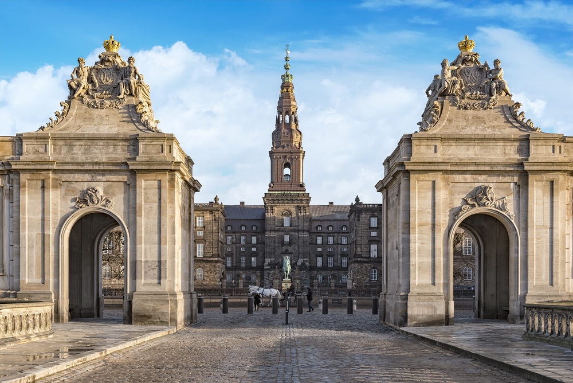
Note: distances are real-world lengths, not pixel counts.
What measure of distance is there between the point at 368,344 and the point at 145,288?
1045cm

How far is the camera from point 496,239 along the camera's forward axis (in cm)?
3450

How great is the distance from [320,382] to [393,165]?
18092 mm

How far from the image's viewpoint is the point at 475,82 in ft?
103

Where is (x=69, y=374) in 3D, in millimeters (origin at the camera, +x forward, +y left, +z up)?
(15203, 4088, -3441)

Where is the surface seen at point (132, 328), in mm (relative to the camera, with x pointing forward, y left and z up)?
(27344, 5221, -4640)

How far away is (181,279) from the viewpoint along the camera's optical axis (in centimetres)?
3209

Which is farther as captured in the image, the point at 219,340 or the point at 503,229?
the point at 503,229

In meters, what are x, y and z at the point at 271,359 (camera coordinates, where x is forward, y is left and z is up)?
(18.09, 0.34, -3.76)

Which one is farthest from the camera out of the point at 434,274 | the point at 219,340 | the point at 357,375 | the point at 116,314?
the point at 116,314

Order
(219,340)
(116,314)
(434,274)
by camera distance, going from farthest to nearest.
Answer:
(116,314) → (434,274) → (219,340)

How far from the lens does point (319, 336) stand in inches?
1006

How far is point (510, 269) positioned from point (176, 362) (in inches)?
675

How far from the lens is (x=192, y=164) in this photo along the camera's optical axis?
119 ft

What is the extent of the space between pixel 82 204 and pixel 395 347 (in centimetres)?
1424

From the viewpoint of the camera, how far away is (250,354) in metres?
19.5

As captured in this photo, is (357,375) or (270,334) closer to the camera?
(357,375)

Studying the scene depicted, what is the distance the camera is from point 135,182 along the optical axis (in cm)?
3019

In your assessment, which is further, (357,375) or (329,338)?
(329,338)

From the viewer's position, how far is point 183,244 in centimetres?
3300

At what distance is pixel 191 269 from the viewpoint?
116 ft

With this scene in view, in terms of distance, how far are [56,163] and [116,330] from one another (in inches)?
293

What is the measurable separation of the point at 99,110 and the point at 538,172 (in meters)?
16.8
